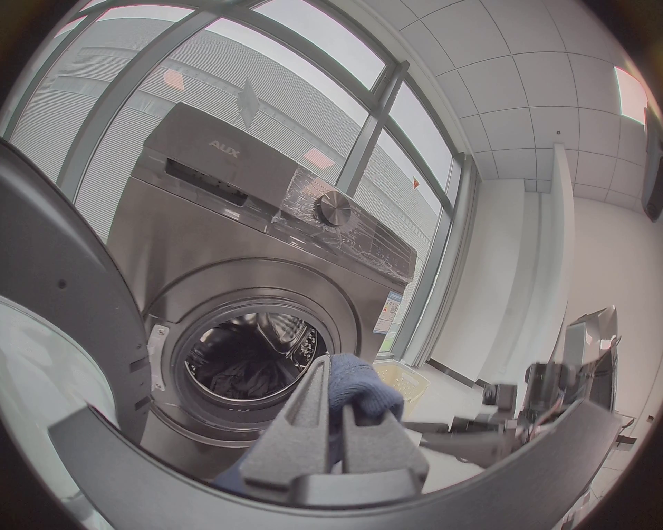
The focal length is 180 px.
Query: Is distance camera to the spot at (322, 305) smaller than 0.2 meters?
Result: no
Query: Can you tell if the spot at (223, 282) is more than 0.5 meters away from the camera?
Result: no
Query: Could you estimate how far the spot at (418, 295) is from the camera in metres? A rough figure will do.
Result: 2.0 meters
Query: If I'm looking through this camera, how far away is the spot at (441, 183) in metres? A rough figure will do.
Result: 1.9 meters
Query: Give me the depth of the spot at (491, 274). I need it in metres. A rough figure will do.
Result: 1.8 meters
